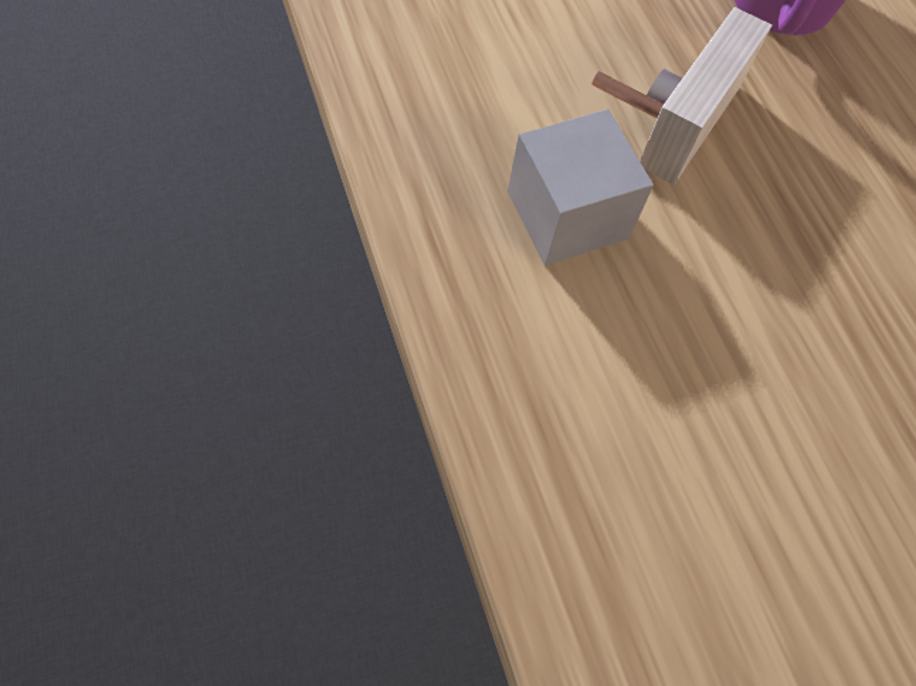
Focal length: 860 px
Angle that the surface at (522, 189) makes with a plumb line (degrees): 0
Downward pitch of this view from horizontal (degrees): 65
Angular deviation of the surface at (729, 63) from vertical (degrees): 90
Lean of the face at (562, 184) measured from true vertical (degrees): 90
